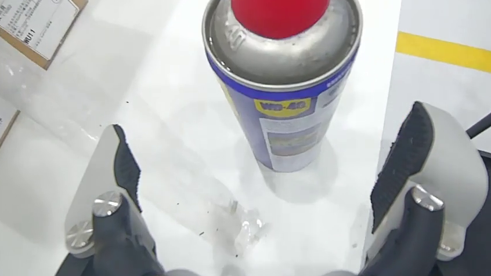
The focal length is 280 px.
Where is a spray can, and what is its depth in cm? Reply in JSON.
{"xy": [282, 28], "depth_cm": 9.2}
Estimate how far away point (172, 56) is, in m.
0.297
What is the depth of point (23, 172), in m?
0.259
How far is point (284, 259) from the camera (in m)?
0.213
